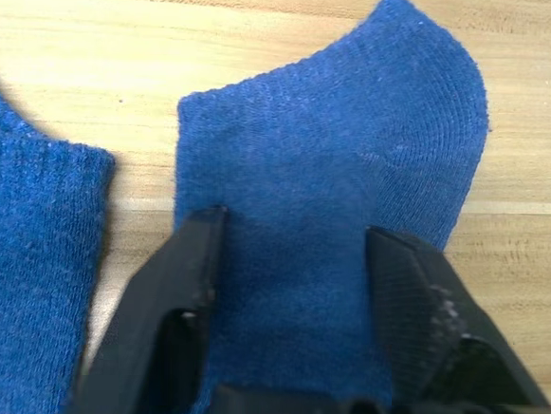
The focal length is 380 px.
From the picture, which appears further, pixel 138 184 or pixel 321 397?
pixel 138 184

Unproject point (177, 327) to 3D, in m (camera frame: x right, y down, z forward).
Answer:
(-0.017, 0.021, 0.063)

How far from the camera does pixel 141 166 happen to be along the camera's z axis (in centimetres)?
10.7

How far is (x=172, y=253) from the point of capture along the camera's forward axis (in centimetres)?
7.3

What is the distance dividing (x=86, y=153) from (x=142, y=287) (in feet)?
0.18

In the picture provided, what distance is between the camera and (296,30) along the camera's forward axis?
0.402 feet

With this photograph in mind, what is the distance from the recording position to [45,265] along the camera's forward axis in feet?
0.30

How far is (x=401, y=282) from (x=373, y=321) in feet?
0.06

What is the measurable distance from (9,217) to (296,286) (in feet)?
0.24

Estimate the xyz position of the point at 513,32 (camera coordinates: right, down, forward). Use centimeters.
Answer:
(8.5, -6.2, 13.2)

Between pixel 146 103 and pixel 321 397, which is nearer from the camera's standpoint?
pixel 321 397

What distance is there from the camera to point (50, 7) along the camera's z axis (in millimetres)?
116

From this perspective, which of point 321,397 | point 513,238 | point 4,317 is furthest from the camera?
point 513,238

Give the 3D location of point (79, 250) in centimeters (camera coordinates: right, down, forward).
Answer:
(-5.0, 1.1, 9.4)

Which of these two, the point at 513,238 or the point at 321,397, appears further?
the point at 513,238

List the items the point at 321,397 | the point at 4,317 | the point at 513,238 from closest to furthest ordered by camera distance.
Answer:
the point at 321,397, the point at 4,317, the point at 513,238

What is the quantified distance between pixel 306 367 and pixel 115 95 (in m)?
0.09

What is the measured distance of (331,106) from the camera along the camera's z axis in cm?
10.4

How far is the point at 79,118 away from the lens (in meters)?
0.11

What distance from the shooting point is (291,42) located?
0.400 ft

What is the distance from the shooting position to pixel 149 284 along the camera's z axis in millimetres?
67

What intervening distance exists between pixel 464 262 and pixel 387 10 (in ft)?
0.27

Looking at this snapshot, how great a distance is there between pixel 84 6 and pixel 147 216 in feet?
0.24
